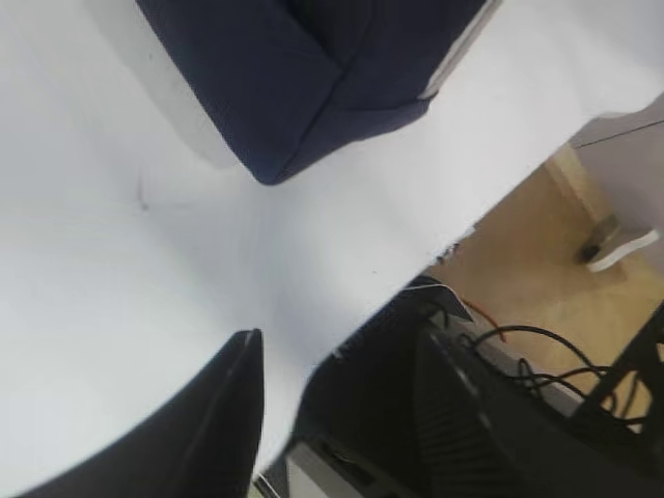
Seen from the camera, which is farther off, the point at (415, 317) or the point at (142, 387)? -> the point at (415, 317)
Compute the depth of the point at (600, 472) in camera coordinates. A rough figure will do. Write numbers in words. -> seven centimetres
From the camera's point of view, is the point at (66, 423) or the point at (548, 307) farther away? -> the point at (548, 307)
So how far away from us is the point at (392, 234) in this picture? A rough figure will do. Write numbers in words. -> thirty-seven centimetres
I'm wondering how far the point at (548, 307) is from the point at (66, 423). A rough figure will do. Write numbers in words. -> one hundred twenty-two centimetres
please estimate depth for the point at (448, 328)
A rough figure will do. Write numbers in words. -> ninety-three centimetres
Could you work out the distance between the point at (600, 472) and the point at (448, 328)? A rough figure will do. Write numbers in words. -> ninety centimetres
